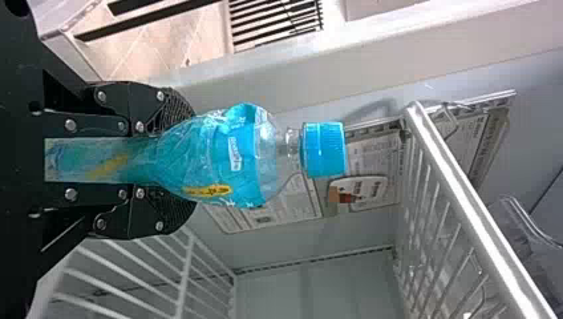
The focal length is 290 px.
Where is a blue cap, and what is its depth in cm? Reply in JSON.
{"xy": [323, 134], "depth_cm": 11.5}
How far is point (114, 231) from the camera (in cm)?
12.2
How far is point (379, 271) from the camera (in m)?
0.488
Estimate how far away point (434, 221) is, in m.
0.251
